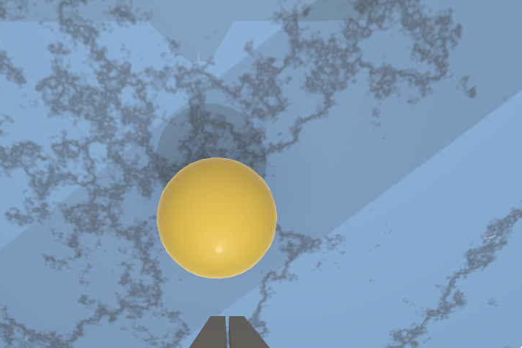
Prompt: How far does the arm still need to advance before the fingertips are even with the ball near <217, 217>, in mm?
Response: 55 millimetres

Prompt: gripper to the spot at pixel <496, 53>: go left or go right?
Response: right

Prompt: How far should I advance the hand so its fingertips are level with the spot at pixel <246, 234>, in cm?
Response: 5.6 centimetres

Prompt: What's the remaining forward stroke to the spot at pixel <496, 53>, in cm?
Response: 11.0 centimetres

